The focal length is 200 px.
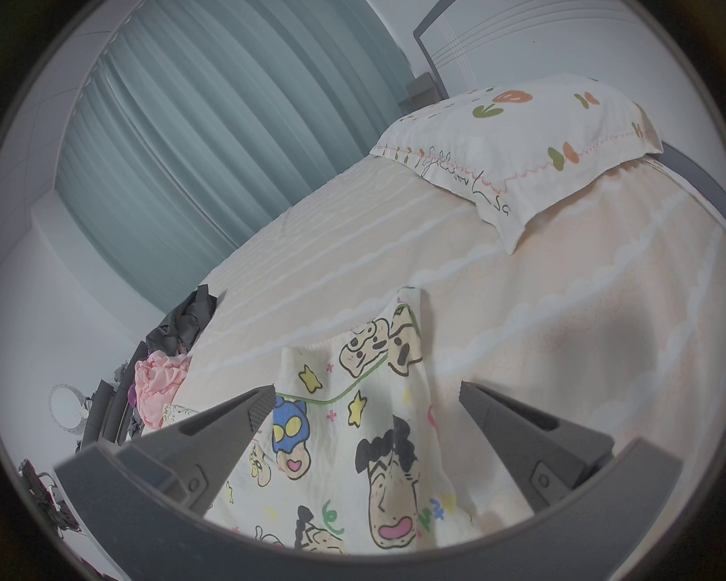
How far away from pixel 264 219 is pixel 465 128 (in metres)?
1.399

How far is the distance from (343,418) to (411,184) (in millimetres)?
352

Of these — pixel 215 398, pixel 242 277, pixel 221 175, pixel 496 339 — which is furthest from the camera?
pixel 221 175

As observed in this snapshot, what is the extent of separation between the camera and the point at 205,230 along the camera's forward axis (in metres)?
1.225

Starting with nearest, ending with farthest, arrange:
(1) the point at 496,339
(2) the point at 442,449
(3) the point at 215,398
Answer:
(2) the point at 442,449
(1) the point at 496,339
(3) the point at 215,398

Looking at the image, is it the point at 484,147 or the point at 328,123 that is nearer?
the point at 484,147

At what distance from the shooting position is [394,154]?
491mm

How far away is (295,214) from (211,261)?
4.044ft

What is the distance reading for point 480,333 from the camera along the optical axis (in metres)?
0.112

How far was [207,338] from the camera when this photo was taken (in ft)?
1.273

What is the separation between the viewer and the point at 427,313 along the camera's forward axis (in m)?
0.144

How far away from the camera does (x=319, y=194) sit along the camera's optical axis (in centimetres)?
74.6

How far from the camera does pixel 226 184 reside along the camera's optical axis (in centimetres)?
105.2

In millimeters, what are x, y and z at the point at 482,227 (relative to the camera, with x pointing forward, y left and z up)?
(166, -116, 61)

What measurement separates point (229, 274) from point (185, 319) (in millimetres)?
317

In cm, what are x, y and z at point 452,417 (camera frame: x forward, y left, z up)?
(8.9, -4.9, -6.8)

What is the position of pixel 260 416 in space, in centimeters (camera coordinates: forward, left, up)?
(7.4, 4.7, -5.8)

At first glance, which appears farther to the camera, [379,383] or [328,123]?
[328,123]

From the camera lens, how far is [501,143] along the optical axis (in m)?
0.129

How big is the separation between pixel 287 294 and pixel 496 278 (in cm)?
26.7

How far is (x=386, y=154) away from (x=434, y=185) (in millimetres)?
394

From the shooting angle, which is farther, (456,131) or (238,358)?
(238,358)

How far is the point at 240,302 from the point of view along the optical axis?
403 millimetres
